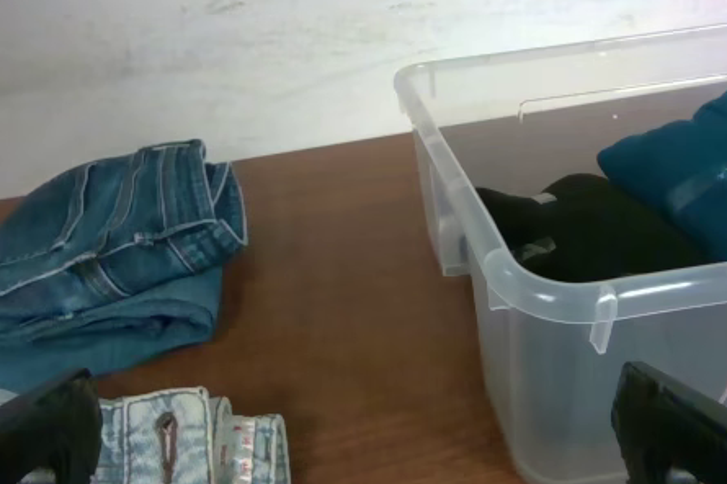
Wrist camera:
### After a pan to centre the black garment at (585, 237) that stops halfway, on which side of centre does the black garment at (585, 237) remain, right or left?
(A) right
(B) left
(A) right

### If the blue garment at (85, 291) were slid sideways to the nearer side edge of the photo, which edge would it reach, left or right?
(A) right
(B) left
(B) left

